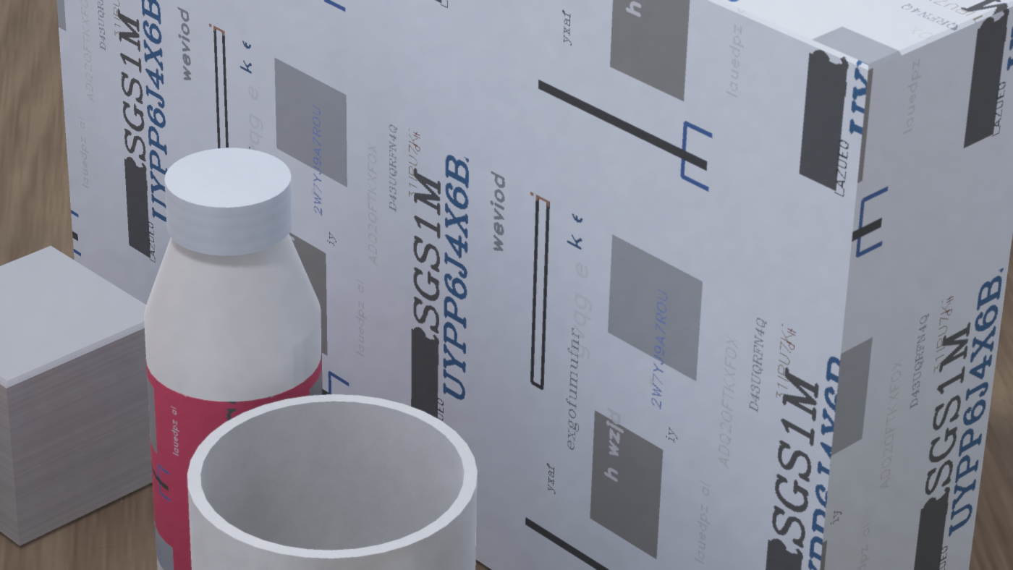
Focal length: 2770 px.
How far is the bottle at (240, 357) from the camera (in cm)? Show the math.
Physical span: about 4.3 cm
Edge pixels: (146, 361), (321, 354)
Apparent span = sqrt((321 - 146)^2 + (361 - 354)^2) = 175 px
Depth = focal length * physical span / apparent span = 2770 * 4.3 / 175 = 68.1 cm
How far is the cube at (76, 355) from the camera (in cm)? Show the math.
Physical span: about 7.1 cm
Edge pixels: (76, 262), (76, 519)
Apparent span = 519 - 262 = 257 px
Depth = focal length * physical span / apparent span = 2770 * 7.1 / 257 = 76.5 cm
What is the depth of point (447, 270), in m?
0.70
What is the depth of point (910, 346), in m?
0.62
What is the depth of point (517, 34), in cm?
64.8
